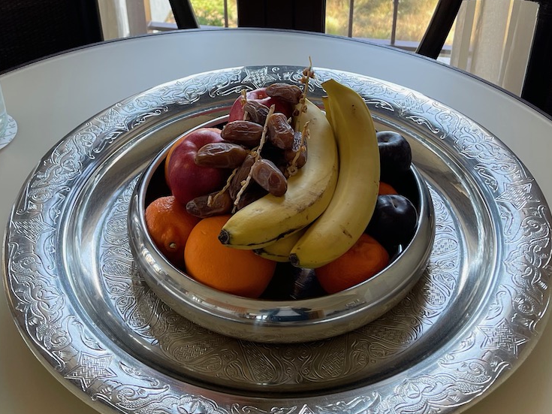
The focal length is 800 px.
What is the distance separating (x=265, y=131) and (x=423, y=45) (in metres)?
0.66

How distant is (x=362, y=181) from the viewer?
0.74 meters

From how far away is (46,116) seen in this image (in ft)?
3.40

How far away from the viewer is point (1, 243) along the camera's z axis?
85 cm

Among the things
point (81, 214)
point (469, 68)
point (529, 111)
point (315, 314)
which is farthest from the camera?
point (469, 68)

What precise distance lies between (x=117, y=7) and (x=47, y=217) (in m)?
1.25

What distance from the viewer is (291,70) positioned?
105 cm

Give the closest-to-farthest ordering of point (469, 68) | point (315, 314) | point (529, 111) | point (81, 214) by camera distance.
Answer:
point (315, 314)
point (81, 214)
point (529, 111)
point (469, 68)

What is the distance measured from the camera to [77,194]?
88cm

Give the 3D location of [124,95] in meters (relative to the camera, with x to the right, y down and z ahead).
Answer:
(-0.21, -0.15, 1.07)

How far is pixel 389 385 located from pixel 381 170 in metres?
0.22

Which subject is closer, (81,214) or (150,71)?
(81,214)

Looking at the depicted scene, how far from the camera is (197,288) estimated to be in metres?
0.69

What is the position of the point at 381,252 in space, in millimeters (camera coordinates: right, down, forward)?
(94, 40, 728)

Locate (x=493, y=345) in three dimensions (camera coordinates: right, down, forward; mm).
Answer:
(185, 117, 703)

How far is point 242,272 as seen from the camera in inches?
27.4

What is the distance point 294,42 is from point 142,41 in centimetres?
23

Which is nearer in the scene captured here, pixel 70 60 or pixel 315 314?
pixel 315 314

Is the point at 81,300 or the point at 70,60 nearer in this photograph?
the point at 81,300

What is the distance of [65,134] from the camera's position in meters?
0.97

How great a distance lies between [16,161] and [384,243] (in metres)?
0.47

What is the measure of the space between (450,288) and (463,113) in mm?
330

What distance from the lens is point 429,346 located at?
72 cm
